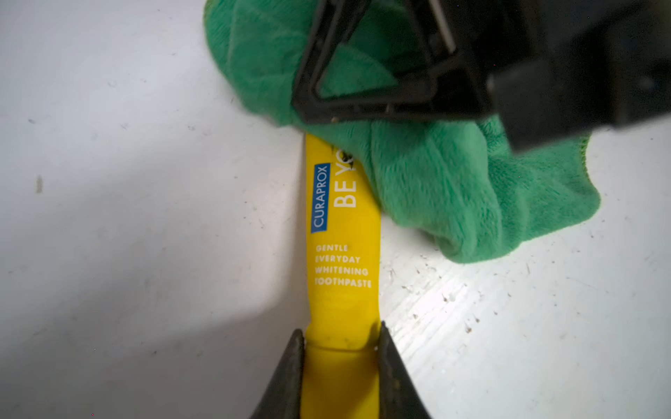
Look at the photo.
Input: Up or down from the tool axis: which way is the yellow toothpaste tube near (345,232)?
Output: up
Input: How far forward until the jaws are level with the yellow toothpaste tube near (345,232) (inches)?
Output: roughly 0.8 in
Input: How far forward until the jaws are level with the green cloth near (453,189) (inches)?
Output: roughly 0.8 in
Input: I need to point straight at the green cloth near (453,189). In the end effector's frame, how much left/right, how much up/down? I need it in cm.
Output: right: 4.5 cm / up: 5.4 cm
